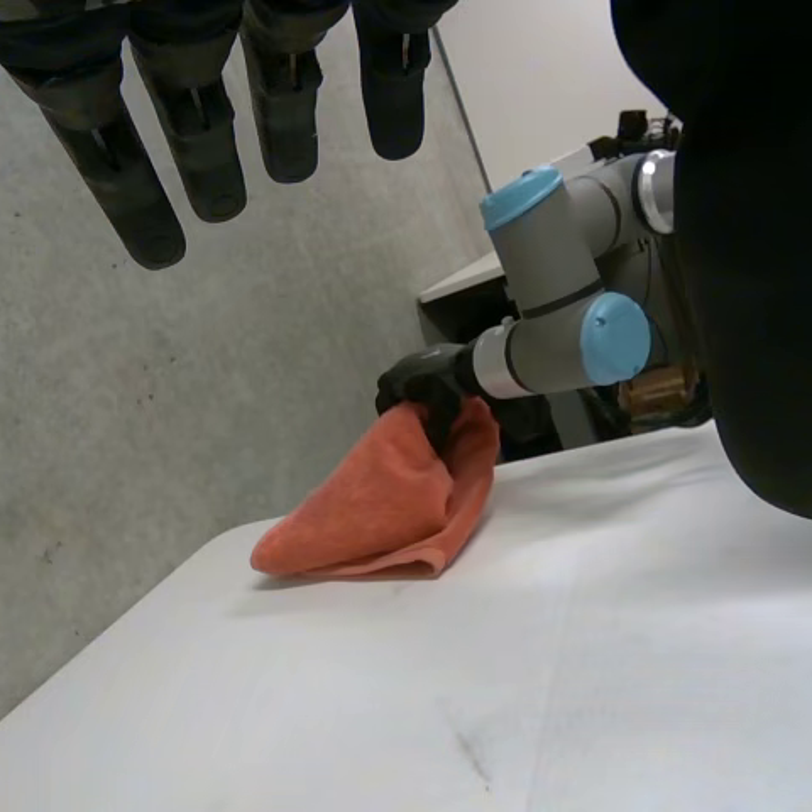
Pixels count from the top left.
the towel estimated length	21 cm
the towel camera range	58 cm
